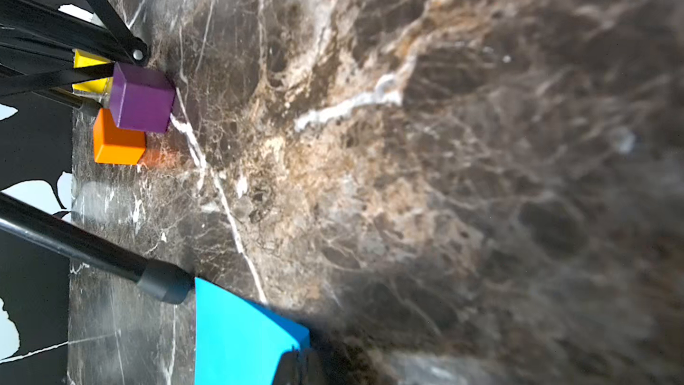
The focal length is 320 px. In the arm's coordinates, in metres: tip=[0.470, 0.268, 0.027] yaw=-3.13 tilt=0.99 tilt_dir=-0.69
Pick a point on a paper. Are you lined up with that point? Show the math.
Paper: at (234, 358)
Going straight down, the gripper lands at: (323, 352)
Gap right in the picture ≈ -0.047 m
Gap up in the picture ≈ -0.015 m
Picture right, in the arm's axes = (cos(yaw), sin(yaw)) = (cos(-3.13), sin(-3.13)) = (-1.000, -0.012)
Picture up, in the arm's axes = (-sin(yaw), cos(yaw)) = (0.012, -1.000)
Move = gap right · picture right + gap up · picture up = -0.047 · (-1.000, -0.012) + (-0.015) · (0.012, -1.000) = (0.047, 0.016) m
Target = tip + move = (0.470, 0.268) + (0.047, 0.016) = (0.517, 0.284) m
Distance to move = √(0.047² + 0.016²) = 0.050 m
Lined up (within 0.02 m)? 0.050 ≥ 0.02, so no
